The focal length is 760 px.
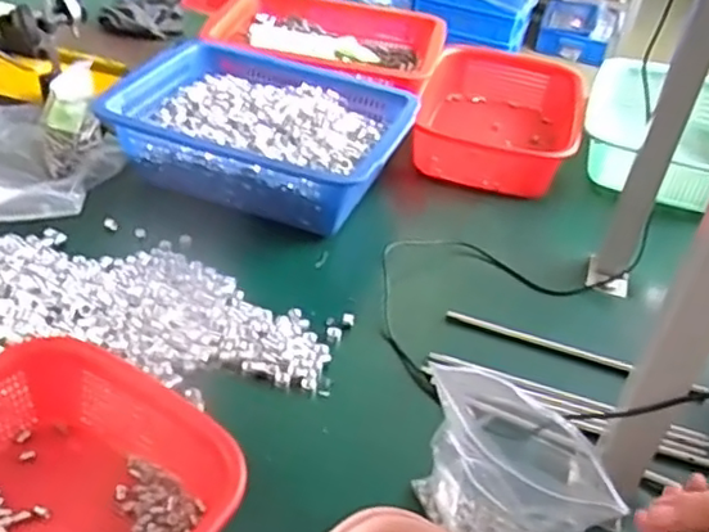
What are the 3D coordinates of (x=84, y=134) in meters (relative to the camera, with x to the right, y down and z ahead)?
(-0.310, -0.151, 0.870)

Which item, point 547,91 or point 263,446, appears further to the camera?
point 547,91

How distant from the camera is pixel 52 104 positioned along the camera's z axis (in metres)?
0.844

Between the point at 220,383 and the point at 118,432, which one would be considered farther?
the point at 220,383

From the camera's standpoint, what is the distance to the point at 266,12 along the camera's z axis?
1.137m

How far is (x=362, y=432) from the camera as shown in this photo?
2.003ft

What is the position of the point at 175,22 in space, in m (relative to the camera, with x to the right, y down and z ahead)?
(-0.289, -0.392, 1.222)

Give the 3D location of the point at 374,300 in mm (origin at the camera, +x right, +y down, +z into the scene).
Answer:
(19, 33, 736)

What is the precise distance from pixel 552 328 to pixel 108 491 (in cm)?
43.0

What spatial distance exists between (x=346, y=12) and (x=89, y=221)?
561 mm

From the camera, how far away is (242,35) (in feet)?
3.581

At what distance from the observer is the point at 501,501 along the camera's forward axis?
0.477 metres

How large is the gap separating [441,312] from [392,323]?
0.190ft

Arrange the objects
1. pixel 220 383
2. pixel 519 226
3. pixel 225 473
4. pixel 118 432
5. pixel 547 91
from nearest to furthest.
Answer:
pixel 225 473
pixel 118 432
pixel 220 383
pixel 519 226
pixel 547 91

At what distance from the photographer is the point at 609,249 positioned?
823mm

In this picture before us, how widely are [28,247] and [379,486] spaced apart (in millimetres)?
415

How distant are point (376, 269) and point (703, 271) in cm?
39.0

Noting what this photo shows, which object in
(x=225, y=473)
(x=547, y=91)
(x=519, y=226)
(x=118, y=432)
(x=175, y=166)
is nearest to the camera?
(x=225, y=473)

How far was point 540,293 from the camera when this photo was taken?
784 mm

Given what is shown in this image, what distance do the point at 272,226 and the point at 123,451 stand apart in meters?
0.340

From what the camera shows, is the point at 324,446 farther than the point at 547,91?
No

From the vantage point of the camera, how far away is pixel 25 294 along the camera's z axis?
0.666 metres

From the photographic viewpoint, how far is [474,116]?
3.629 ft
